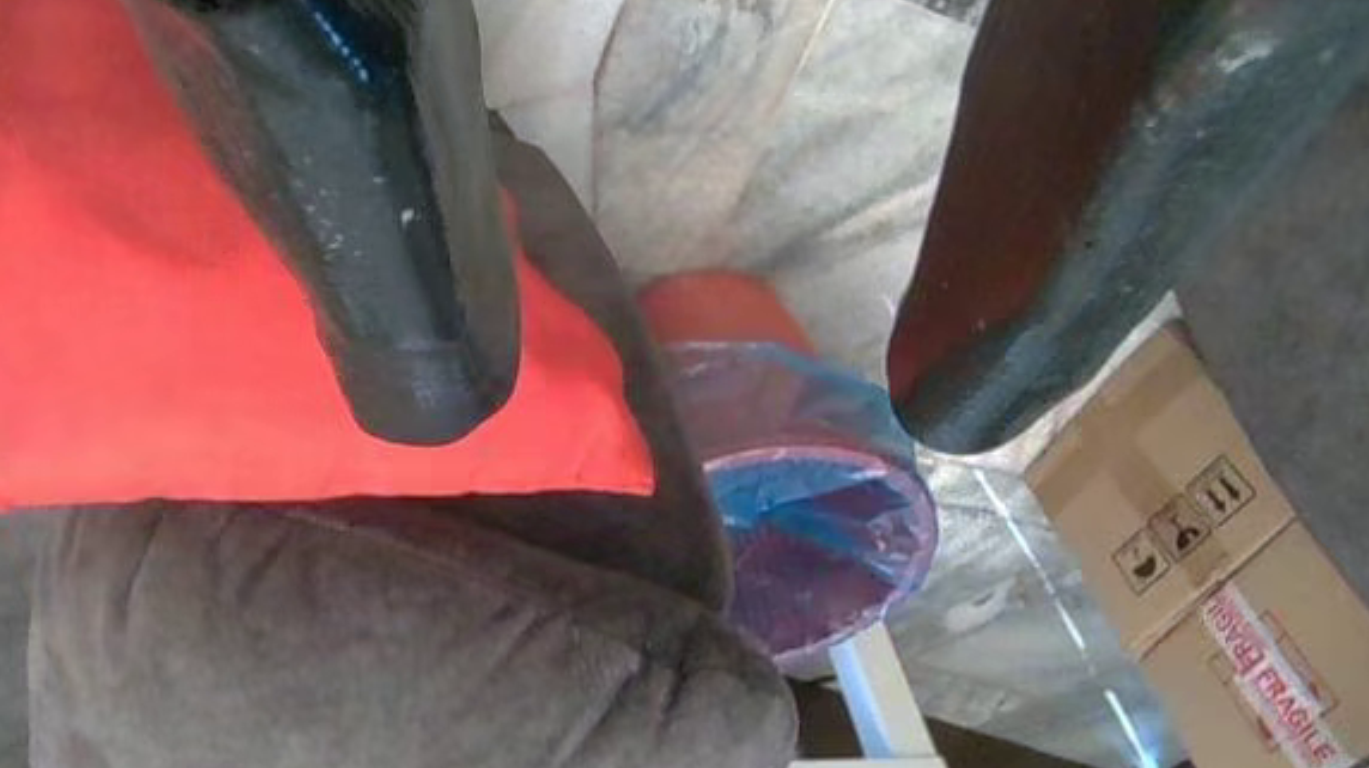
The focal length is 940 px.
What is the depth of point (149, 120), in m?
0.239
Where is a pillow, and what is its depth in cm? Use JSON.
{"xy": [369, 742], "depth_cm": 27.1}
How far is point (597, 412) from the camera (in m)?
0.293
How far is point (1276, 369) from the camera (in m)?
0.640
